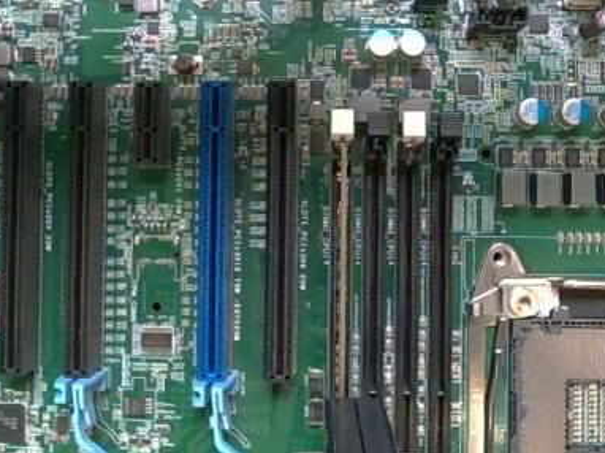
camera-to-processor socket at (593,390) distance: 193 mm
the spot at (214,385) depth estimate: 188 mm
true distance the processor socket at (593,390) to the motherboard at (168,34): 173 mm
